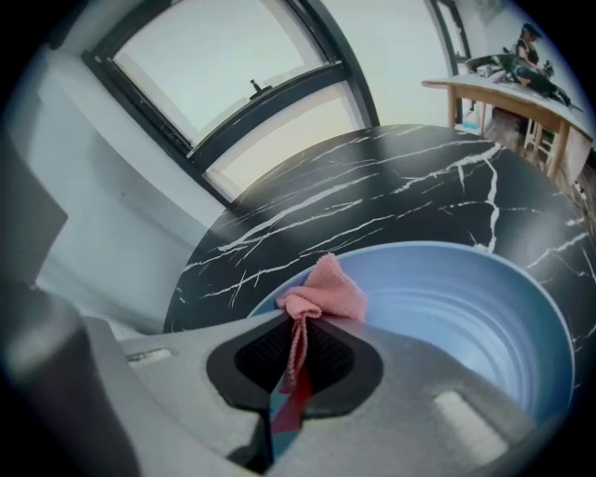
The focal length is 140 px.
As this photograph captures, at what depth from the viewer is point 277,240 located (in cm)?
19.1

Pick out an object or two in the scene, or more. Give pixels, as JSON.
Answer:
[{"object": "plate", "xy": [466, 318]}, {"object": "pink cloth", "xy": [327, 291]}]

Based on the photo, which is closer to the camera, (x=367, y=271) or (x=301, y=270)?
(x=367, y=271)

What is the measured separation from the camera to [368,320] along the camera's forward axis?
0.300 feet

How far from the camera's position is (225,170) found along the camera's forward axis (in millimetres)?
590

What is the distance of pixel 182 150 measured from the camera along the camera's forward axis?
41.1cm

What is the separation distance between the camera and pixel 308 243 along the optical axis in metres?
0.16

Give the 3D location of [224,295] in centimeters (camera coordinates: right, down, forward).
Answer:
(-11.0, 8.4, 18.3)

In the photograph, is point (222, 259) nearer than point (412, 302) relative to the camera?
No

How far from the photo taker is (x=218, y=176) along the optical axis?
0.57 meters

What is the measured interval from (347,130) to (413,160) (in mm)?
775

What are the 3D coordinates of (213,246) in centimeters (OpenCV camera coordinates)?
(-20.2, 1.8, 29.8)

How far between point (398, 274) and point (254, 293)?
15.1cm

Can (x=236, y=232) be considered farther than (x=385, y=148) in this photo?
Yes

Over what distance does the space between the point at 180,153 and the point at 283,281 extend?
0.66 meters

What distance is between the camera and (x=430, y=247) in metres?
0.09

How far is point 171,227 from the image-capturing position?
1.111 feet

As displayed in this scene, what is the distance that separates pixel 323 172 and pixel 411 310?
8.99 inches
